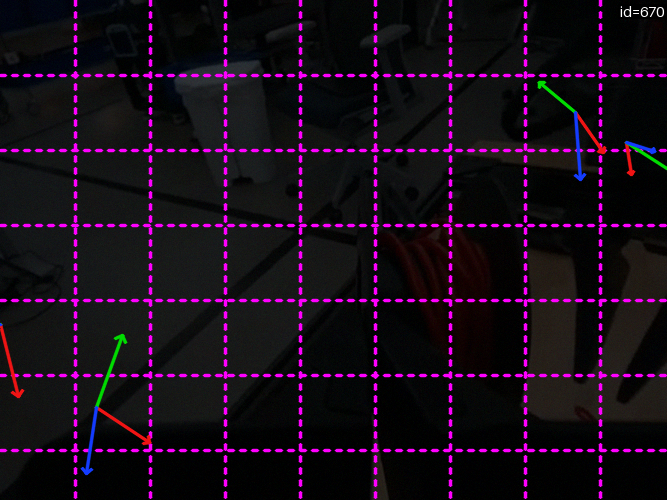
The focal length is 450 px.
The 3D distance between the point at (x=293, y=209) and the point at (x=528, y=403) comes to 1.9 metres.
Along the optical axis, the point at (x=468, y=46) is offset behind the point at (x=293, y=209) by 2.0 metres.
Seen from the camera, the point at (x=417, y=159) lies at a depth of 2.5 metres.
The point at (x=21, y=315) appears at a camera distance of 1.9 metres.
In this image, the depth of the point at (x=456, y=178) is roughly 0.6 metres.
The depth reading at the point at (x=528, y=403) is 0.3 metres.
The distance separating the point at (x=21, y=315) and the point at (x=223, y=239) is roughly 0.9 metres.
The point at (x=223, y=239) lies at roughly 2.1 metres from the camera.
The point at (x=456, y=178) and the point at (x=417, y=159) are 1.9 metres apart.
